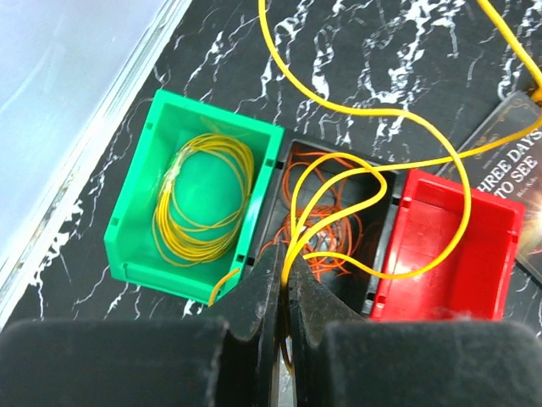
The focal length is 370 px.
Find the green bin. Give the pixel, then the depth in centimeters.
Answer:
(166, 275), 35.2 centimeters

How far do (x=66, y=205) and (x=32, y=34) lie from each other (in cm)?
17.1

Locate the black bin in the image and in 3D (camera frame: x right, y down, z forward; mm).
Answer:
[352, 292], at (82, 89, 361)

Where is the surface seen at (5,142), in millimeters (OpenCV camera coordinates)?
(-238, -55, 338)

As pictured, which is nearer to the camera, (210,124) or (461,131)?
(210,124)

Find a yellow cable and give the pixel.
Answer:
[378,110]

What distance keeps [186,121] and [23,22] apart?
14.4 cm

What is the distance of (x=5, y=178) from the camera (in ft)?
1.18

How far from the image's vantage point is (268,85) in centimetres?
42.0

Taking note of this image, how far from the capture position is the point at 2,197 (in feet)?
1.21

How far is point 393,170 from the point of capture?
33.2cm

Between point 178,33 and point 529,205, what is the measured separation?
0.45 m

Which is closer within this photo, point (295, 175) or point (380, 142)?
point (295, 175)

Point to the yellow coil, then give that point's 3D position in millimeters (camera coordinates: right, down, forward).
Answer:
(170, 236), at (-103, 35, 386)

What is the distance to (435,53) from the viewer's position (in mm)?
431

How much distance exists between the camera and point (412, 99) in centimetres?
42.4

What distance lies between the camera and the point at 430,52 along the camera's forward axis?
0.43 m

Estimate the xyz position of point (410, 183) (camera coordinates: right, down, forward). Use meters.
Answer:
(0.128, -0.018, 0.330)

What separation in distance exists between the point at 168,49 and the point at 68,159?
0.17 meters

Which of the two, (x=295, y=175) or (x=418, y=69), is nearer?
(x=295, y=175)

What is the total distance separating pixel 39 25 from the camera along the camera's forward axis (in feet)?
1.01
